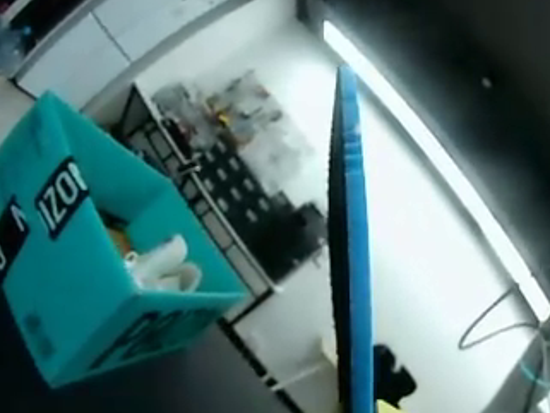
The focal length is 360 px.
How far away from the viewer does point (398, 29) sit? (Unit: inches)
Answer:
127.7
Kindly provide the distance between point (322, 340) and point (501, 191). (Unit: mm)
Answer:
2131
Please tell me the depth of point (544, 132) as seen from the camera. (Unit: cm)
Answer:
241.8
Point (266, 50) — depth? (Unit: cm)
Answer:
374.3
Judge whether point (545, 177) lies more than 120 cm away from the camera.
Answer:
Yes
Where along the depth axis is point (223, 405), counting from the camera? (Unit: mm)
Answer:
579
